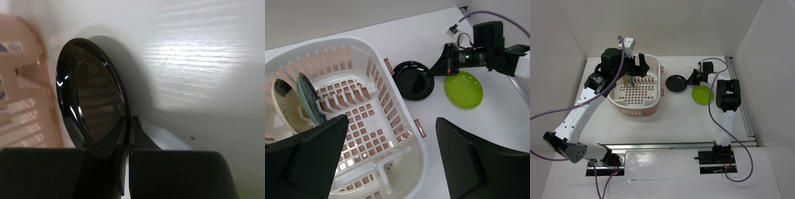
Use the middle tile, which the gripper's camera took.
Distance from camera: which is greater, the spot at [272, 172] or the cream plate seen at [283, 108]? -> the cream plate seen at [283, 108]
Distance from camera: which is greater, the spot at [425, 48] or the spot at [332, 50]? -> the spot at [425, 48]
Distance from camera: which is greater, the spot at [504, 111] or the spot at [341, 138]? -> the spot at [504, 111]
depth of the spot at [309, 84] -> 0.445 m
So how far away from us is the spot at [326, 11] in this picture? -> 0.495 m
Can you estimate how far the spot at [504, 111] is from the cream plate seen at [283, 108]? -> 0.705 m
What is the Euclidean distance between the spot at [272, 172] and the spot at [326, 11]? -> 0.553 m
